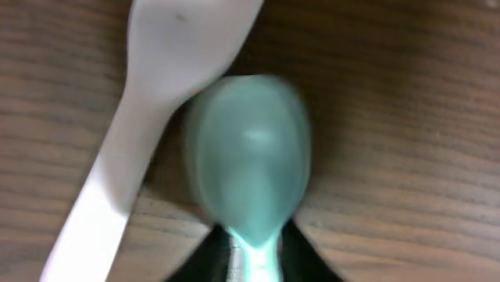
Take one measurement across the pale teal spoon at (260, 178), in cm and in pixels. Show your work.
Physical size ~ 3.9 cm
Edges: (191, 178), (308, 178)
Apparent size = 308 - 191 = 117 px
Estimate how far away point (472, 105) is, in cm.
7.8
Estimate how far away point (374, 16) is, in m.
0.064
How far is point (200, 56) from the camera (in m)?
0.063
